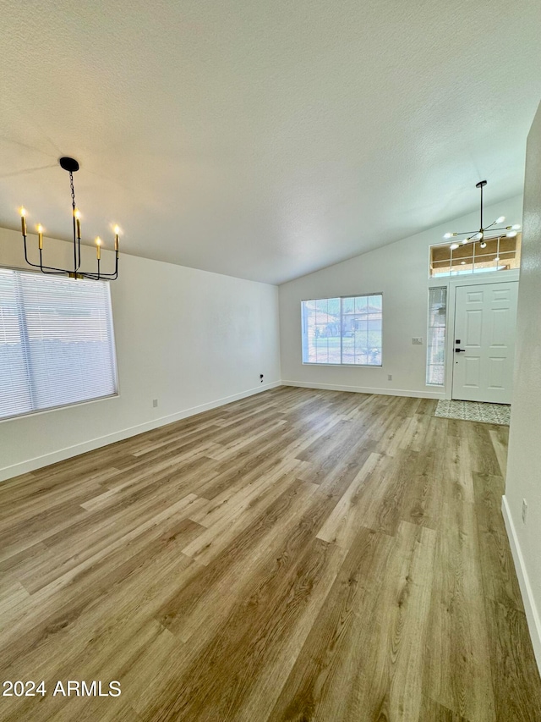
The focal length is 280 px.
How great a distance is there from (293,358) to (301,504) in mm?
4784

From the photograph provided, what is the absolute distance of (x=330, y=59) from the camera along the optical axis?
5.31ft

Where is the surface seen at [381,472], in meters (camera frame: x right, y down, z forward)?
(1.07, 1.07, 2.65)

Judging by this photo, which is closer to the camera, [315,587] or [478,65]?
[315,587]

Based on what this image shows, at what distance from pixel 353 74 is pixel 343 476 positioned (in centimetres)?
302

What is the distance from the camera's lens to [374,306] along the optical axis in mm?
5742

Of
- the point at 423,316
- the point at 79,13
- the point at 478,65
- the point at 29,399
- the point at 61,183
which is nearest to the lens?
the point at 79,13

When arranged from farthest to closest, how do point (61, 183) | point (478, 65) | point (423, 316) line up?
point (423, 316), point (61, 183), point (478, 65)

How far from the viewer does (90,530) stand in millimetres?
2016

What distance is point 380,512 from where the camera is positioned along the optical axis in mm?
2094

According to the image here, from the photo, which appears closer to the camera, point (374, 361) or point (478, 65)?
point (478, 65)

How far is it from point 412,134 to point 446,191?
67.4 inches

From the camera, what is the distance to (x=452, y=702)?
39.4 inches

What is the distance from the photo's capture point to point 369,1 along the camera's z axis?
53.4 inches

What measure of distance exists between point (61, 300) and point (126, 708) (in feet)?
11.3

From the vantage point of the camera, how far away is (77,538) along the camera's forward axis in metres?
1.94

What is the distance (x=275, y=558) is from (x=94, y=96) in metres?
2.93

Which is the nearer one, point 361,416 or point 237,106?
point 237,106

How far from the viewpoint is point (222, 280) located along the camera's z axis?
519cm

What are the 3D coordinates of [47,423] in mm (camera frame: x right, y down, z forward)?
(-2459, 691, 3049)

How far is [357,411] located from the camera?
461cm

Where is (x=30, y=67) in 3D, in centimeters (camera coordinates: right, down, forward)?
(-123, -150, 141)

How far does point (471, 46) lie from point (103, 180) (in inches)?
107
